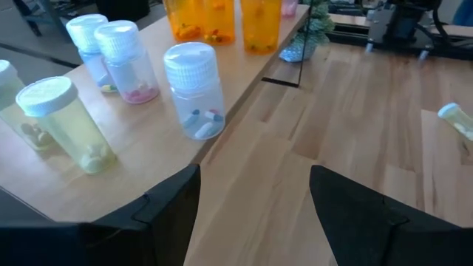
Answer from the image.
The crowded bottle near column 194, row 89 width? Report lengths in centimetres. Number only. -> 3.3
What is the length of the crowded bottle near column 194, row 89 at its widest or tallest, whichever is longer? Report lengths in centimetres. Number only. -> 6.8
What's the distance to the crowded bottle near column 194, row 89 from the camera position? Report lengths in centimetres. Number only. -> 15.0
